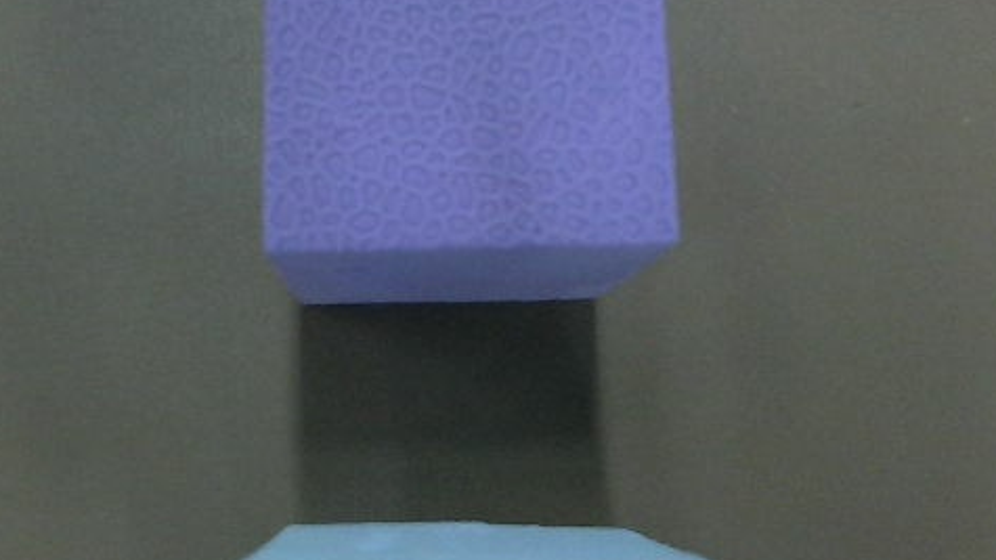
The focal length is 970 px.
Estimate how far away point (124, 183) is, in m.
0.20
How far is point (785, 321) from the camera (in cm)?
19.8
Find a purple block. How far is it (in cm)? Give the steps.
Pixel: (470, 84)
Endpoints: (265, 87), (669, 81)
Size in pixels = sqrt((669 - 265)^2 + (87 - 81)^2) = 404 px
Actual size ≈ 6.0 cm
Distance from the camera = focal length * actual size / size in pixels = 970 * 6.0 / 404 = 14.4 cm
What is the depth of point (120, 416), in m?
0.20
